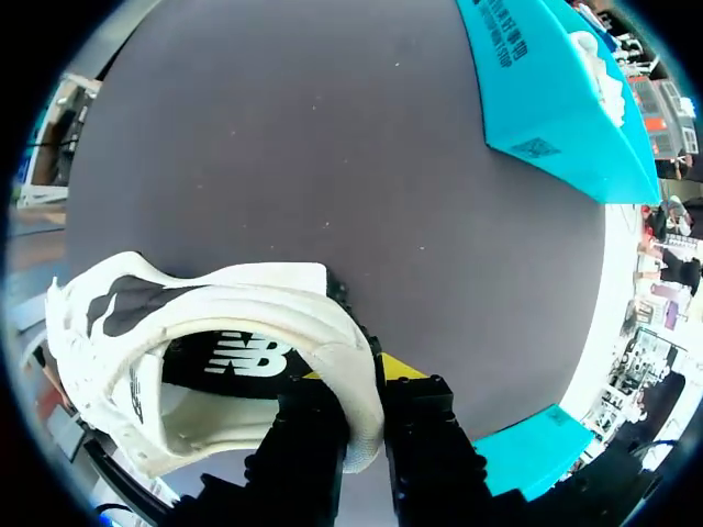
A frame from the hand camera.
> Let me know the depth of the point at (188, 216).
0.164 m from the camera.
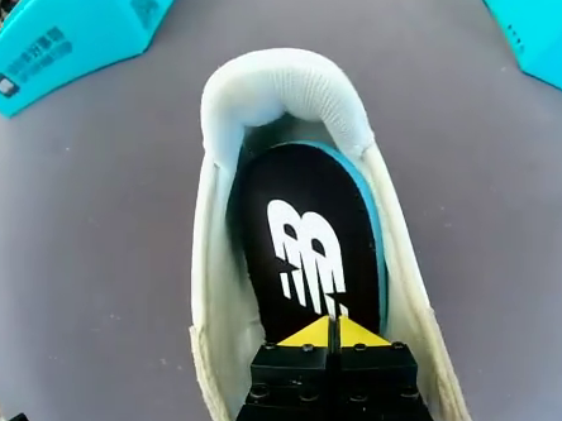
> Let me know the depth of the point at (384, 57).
0.189 m from the camera.
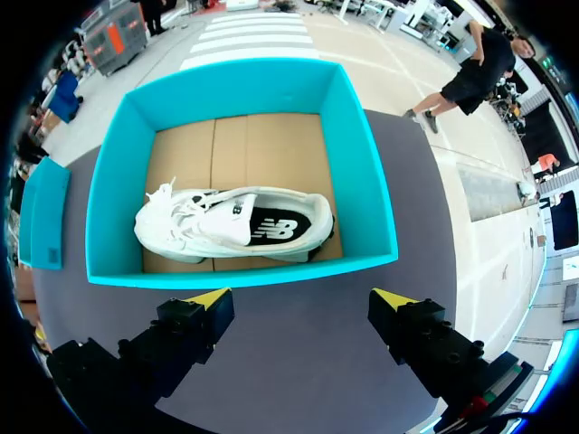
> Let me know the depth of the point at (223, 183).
0.293 m from the camera.
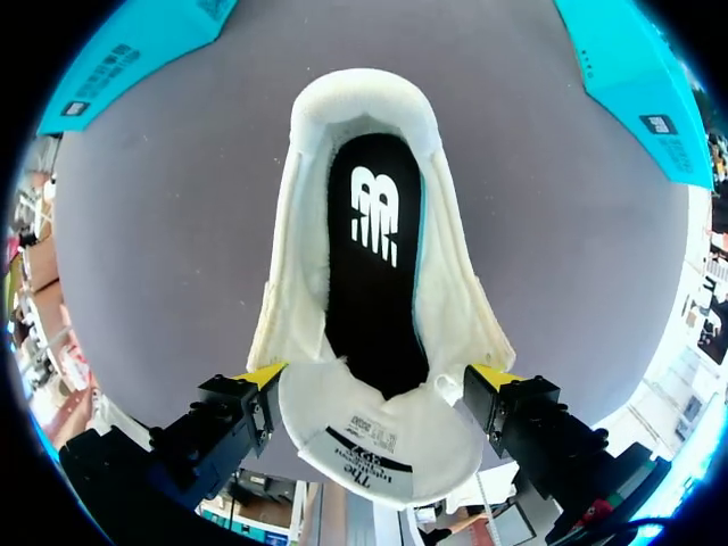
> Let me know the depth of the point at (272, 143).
0.150 m from the camera.
